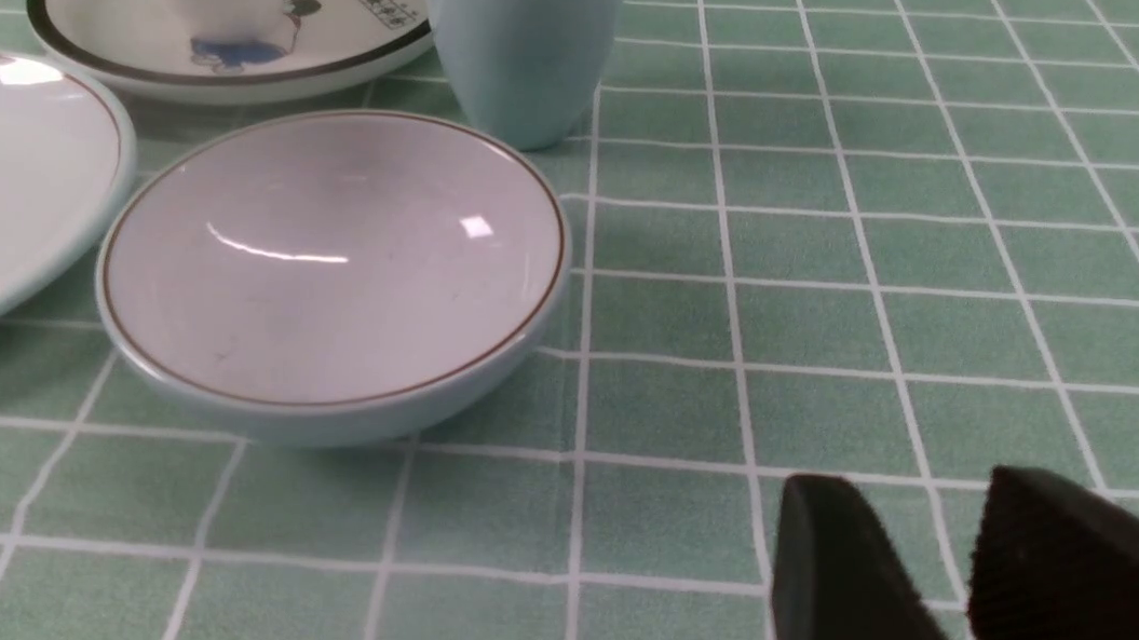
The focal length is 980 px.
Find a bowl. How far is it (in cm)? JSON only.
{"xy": [333, 264], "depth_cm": 32.9}
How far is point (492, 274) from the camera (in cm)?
30.5
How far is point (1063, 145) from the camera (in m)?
0.398
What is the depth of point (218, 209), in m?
0.307
